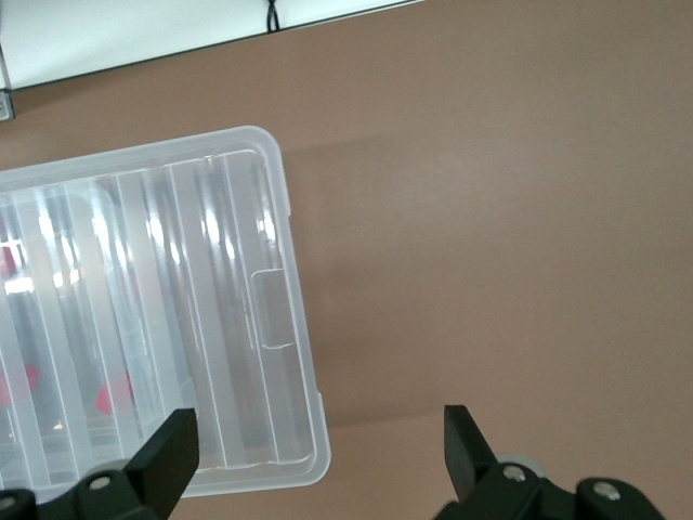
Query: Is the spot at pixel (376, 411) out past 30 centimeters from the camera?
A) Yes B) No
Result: A
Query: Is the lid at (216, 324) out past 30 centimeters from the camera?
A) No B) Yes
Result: B
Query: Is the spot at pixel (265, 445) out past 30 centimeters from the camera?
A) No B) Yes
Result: B
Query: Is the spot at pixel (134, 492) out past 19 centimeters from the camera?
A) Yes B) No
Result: B
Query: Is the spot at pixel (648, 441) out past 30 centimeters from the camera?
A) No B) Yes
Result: B
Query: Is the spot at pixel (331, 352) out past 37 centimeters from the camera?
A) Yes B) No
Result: A
